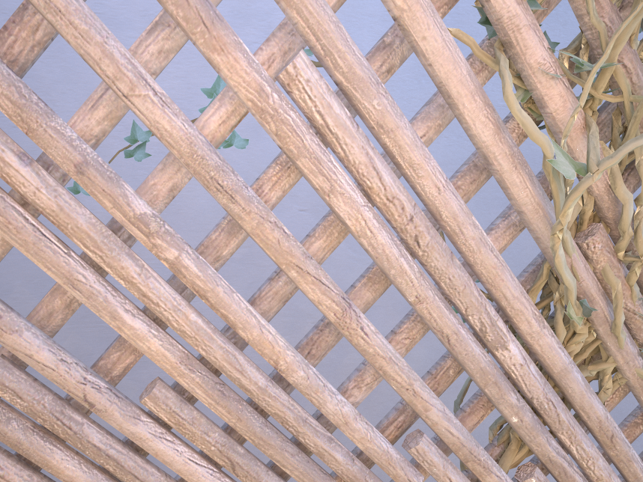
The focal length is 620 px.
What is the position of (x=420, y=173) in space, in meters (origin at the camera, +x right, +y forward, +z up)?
(0.10, 0.69, 0.06)

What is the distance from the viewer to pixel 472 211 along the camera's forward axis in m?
2.26

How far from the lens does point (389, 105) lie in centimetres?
68

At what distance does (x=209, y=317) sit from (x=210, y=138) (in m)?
1.48

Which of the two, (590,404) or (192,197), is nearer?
(590,404)

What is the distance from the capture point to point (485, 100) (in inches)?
27.9

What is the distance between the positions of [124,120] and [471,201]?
1.12 metres

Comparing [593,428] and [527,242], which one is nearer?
[593,428]

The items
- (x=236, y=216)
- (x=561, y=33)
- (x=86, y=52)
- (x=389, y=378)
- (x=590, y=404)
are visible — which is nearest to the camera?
(x=86, y=52)

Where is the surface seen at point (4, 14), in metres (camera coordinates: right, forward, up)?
(-0.84, 1.96, 0.55)

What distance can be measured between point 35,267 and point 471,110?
166 centimetres

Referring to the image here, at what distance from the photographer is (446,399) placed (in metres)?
2.30

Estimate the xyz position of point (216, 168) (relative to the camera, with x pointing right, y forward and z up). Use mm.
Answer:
(-96, 627, 60)

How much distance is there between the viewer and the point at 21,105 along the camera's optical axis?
1.89 ft

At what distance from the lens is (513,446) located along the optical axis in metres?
0.81

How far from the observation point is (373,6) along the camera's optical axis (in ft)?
7.05

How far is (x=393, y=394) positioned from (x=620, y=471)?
1.44 metres

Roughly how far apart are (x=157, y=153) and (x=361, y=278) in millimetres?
1425

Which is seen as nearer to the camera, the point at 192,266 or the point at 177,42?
the point at 192,266

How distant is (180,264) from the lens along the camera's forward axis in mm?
622

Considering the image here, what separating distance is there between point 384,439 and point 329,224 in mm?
252

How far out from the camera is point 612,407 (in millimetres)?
882

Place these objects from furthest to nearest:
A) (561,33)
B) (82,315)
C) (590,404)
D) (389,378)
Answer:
(561,33)
(82,315)
(590,404)
(389,378)
